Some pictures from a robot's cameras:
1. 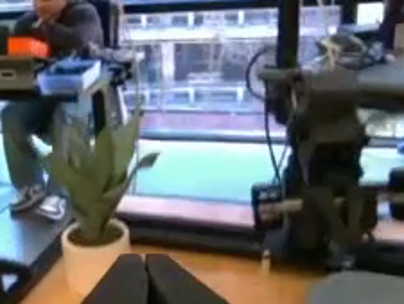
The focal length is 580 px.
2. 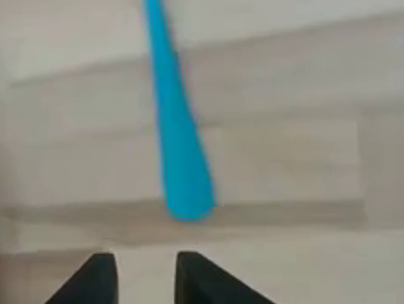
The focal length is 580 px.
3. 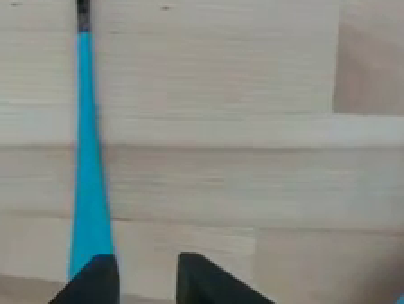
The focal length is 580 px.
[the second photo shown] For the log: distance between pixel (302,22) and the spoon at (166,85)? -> Close to 54 mm.
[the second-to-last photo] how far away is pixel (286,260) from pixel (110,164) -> Roughly 80 mm in a straight line.
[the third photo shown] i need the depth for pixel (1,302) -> 233 mm.
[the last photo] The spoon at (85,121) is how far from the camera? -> Roughly 228 mm from the viewpoint.
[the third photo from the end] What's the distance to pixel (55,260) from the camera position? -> I'd say 892 mm.
